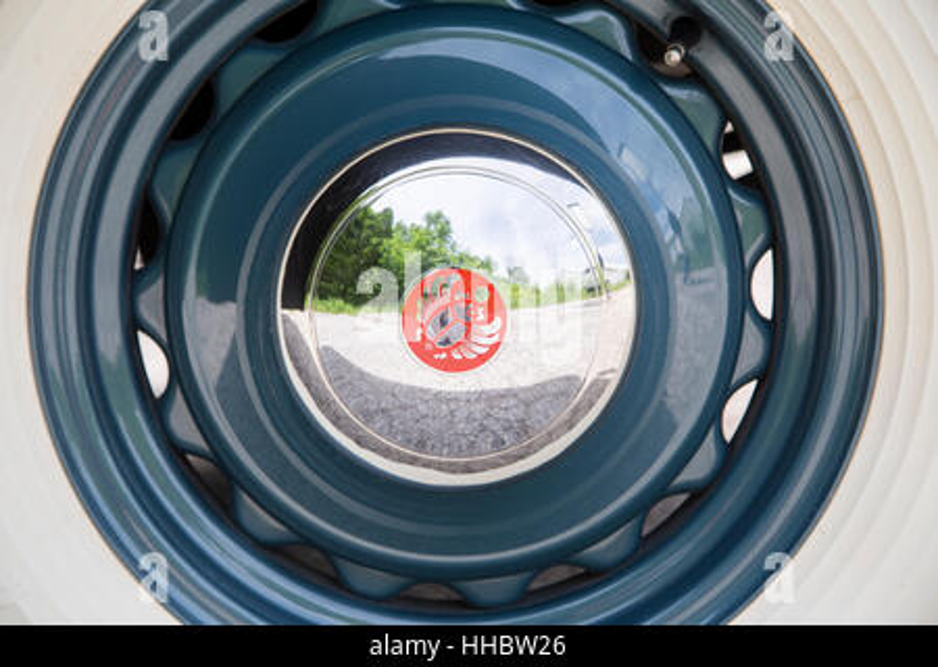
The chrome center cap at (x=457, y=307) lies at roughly 474 millimeters from the camera.
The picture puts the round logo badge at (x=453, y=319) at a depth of 473 millimeters.
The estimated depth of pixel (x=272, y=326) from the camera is 492 millimeters.
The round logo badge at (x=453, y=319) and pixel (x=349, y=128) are 113 millimeters apart.
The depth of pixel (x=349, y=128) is 477 millimeters.
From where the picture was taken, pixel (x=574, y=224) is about 477 millimeters away.
